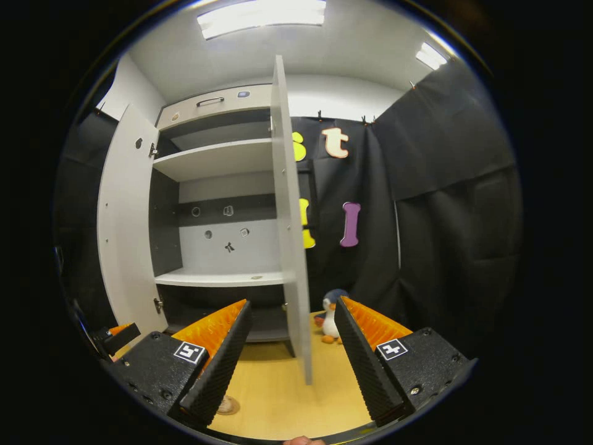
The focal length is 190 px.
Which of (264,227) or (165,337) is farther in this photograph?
(264,227)

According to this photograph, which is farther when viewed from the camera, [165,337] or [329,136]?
[329,136]

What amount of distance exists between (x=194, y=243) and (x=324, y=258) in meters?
0.71

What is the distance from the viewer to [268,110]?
55.4cm

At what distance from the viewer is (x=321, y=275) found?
1.06 m

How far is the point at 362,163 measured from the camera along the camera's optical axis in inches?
45.66

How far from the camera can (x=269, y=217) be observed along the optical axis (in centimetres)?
83.5

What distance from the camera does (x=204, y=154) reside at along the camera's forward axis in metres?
0.54

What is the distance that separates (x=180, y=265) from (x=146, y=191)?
0.44m

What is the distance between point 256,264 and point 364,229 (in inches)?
27.47

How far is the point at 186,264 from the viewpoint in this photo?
780 millimetres

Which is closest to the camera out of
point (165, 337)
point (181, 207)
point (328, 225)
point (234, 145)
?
point (165, 337)

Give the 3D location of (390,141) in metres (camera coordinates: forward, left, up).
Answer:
(1.062, -0.664, 0.661)

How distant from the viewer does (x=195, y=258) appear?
2.588 ft

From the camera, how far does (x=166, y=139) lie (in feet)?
1.88

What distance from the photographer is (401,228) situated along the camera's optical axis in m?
1.09

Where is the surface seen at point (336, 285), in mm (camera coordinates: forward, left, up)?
(1070, -249, -434)

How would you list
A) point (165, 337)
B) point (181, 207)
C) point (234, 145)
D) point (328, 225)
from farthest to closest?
point (328, 225), point (181, 207), point (234, 145), point (165, 337)

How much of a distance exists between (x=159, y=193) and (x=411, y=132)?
1394 mm

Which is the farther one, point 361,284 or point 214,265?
point 361,284

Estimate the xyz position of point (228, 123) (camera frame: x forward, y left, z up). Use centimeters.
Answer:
(60.1, 25.9, 45.8)

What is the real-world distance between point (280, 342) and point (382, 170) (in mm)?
1283

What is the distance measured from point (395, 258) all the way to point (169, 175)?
1.41m
